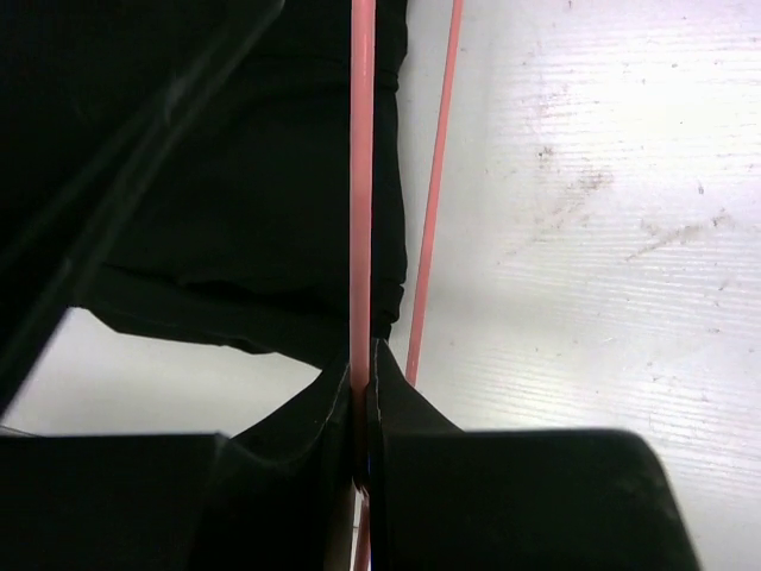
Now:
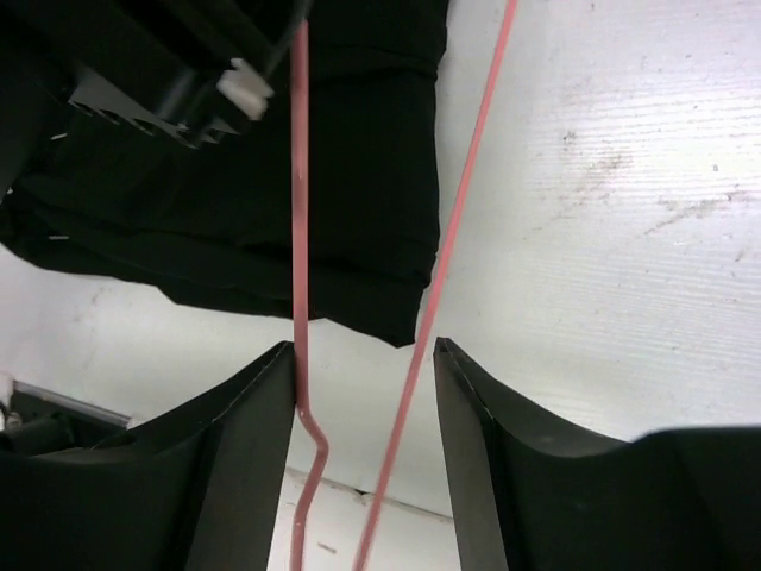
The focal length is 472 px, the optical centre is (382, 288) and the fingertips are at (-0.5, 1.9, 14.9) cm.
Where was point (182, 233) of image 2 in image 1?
[117, 268]
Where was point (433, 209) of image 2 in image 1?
[399, 240]
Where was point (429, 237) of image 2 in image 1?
[397, 271]
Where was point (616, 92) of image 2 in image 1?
[596, 104]
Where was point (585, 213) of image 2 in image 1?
[563, 237]
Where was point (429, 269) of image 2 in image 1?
[398, 303]
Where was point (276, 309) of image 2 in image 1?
[230, 342]
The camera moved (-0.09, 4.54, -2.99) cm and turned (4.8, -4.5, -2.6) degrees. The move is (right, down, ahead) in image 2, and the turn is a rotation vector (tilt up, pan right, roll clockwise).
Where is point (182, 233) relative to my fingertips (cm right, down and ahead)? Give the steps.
Same point in image 1: (117, 268)
Lens distortion: small
Corrected for the turn = (117, 268) rotated by (-4.8, 4.5, 2.6) degrees = (164, 297)
Disparity in y = 297 − 233 = 64 px
Pixels from centre = 297 − 288 = 9 px
Depth = (focal length × move down − pixels from centre × move ahead) ÷ disparity = (472 × 4.54 − 9 × (-2.99)) ÷ 64 = (2142.88 − (-26.91)) ÷ 64 = 2169.79 ÷ 64 = 33.9 cm
Right of the camera = (x − centre x) × depth ÷ focal length = (182 − 382) × 33.9 ÷ 472 = -14.4 cm
Down from the camera = (y − centre y) × depth ÷ focal length = (233 − 288) × 33.9 ÷ 472 = -4.0 cm
Offset = (right, down, depth) − fingertips = (-14.4, -4.0, 33.9) − (-0.5, 1.9, 14.9) = (-13.9, -5.9, 19.0) cm
If I closed now, would that point be between the fingertips? no
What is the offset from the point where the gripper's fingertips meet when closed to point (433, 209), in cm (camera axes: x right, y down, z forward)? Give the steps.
Same point in image 1: (399, 240)
Lens distortion: small
Corrected for the turn = (399, 240) rotated by (-4.8, 4.5, 2.6) degrees = (437, 281)
Disparity in y = 281 − 209 = 72 px
Pixels from centre = 281 − 288 = -7 px
Depth = (focal length × move down − pixels from centre × move ahead) ÷ disparity = (472 × 4.54 − (-7) × (-2.99)) ÷ 72 = (2142.88 − 20.93) ÷ 72 = 2121.95 ÷ 72 = 29.5 cm
Right of the camera = (x − centre x) × depth ÷ focal length = (433 − 382) × 29.5 ÷ 472 = 3.2 cm
Down from the camera = (y − centre y) × depth ÷ focal length = (209 − 288) × 29.5 ÷ 472 = -4.9 cm
Offset = (right, down, depth) − fingertips = (3.2, -4.9, 29.5) − (-0.5, 1.9, 14.9) = (3.7, -6.8, 14.6) cm
If I closed now, would that point be between the fingertips? no
